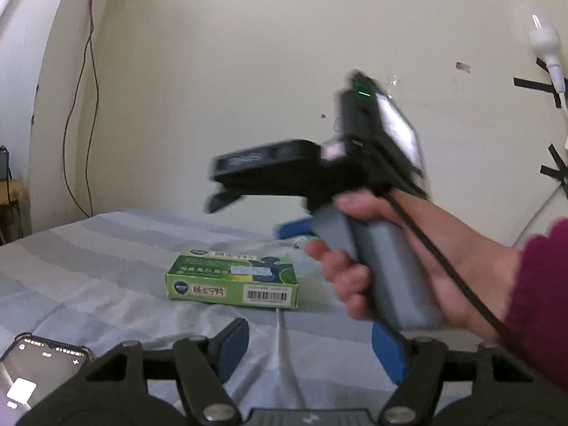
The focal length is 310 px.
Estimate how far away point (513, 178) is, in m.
0.490
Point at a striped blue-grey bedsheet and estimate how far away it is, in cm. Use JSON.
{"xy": [91, 285], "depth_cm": 25.0}
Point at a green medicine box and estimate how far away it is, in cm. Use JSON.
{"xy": [234, 279], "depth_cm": 27.3}
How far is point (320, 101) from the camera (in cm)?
47.6
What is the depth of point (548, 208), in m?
0.501
